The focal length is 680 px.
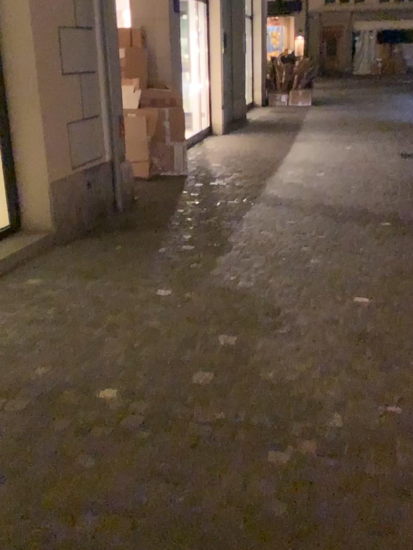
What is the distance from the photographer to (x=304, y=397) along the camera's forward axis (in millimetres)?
2862

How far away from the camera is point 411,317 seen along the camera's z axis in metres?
3.69

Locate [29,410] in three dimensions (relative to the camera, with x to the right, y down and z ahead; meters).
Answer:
(-0.71, 0.54, 2.78)

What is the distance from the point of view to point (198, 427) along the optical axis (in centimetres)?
266

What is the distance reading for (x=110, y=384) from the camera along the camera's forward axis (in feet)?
9.83

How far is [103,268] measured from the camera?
4.53m

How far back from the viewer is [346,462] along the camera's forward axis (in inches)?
94.9

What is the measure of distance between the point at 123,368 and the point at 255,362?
0.61m

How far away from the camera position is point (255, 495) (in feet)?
7.38

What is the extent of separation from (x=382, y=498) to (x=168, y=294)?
210 centimetres

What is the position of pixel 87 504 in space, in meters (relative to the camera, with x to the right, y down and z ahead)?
(-0.38, 0.73, 2.21)

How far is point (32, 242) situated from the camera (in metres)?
4.97

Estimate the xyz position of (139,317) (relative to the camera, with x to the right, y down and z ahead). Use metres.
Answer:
(-0.36, 0.23, 3.74)

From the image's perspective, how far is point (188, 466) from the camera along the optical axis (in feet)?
7.93
